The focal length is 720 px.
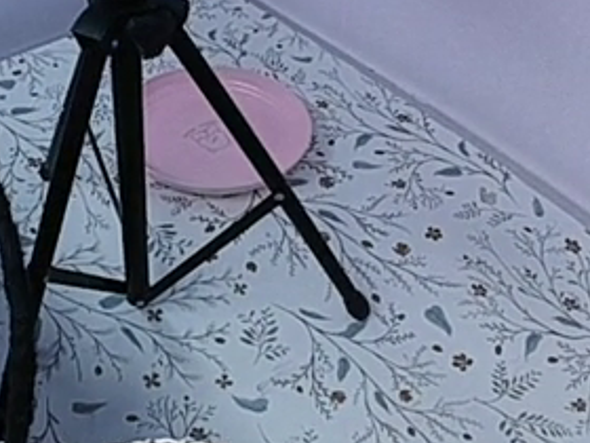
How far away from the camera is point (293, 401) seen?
534 mm

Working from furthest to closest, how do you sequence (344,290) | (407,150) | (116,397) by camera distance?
(407,150) > (344,290) > (116,397)

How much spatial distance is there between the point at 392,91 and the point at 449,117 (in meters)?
0.075

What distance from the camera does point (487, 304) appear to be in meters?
0.621

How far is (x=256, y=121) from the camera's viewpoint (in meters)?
0.751

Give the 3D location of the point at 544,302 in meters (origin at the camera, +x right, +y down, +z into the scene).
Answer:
(0.228, 0.076, 0.629)

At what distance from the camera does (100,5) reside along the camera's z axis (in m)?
0.365

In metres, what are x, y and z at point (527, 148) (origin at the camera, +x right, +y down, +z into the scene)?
(0.255, -0.074, 0.754)

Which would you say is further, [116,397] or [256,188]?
[256,188]

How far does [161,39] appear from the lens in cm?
36.6

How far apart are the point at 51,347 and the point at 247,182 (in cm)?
24.5

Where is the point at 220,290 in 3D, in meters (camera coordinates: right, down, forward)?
(-0.062, 0.058, 0.602)

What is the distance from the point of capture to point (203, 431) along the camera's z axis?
0.508 m

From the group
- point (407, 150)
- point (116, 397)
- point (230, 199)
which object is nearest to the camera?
point (116, 397)

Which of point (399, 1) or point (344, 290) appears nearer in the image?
point (344, 290)

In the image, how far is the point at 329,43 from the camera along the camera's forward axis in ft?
2.928

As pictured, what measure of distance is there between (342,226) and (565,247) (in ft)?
0.741

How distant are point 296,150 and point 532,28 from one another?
27.1 centimetres

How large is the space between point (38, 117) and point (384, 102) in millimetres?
388

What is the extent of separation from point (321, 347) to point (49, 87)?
1.440ft

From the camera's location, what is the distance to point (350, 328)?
588mm

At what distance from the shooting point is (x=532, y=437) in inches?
20.91

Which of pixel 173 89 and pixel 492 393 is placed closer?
pixel 492 393
